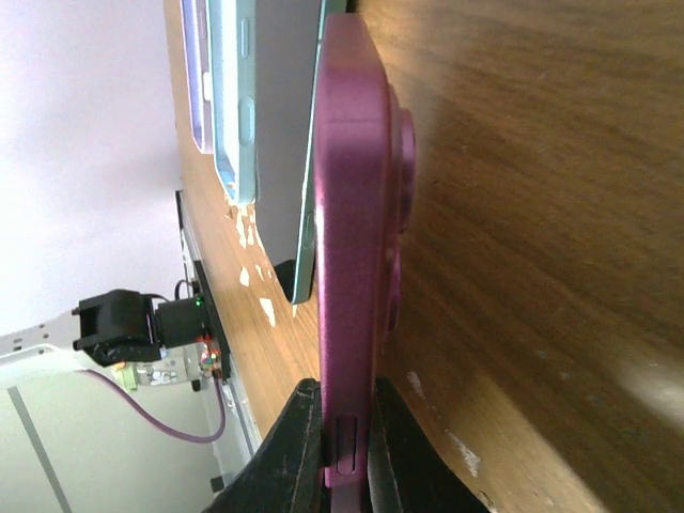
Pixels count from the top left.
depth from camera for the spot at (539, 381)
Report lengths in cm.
8.2 cm.

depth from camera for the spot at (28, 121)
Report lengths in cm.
62.3 cm.

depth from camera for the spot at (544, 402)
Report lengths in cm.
8.1 cm.

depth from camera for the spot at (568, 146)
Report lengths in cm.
6.9 cm.

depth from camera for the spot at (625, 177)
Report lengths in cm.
6.1 cm.

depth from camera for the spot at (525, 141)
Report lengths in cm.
7.6 cm.

